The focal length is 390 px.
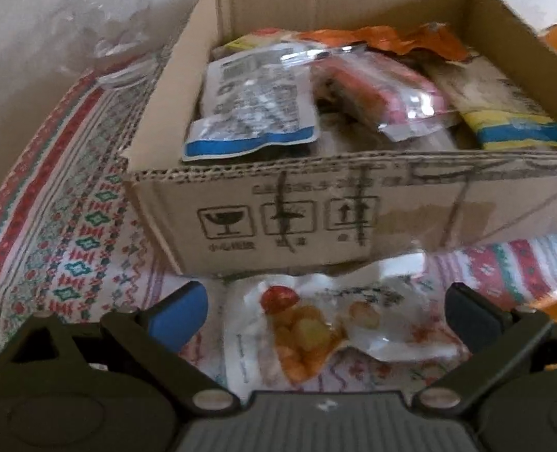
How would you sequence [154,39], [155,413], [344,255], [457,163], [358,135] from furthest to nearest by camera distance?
[154,39], [358,135], [344,255], [457,163], [155,413]

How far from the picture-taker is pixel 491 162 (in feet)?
0.412

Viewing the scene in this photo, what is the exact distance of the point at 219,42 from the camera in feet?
1.046

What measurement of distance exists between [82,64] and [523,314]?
375mm

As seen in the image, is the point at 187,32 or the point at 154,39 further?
the point at 154,39

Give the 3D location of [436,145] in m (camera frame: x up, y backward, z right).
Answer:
(0.043, -0.191, 0.085)

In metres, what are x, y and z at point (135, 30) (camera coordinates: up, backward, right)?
(0.170, -0.294, -0.133)

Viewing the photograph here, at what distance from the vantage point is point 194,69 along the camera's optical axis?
9.48 inches

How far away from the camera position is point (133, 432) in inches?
2.10

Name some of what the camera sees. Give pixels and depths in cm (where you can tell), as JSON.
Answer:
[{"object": "glass bowl", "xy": [119, 30]}, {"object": "clear snack packet", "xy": [331, 319]}, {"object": "open cardboard box", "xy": [383, 205], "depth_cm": 14.4}]

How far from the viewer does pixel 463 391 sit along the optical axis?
2.35 inches

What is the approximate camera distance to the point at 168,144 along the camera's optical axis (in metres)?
0.184

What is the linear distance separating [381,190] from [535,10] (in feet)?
1.147

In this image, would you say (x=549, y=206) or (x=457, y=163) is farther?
(x=549, y=206)

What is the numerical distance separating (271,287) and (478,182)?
98 mm

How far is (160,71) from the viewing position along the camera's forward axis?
0.579ft

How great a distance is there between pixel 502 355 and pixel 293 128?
15.9cm

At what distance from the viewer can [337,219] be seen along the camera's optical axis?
0.149 metres
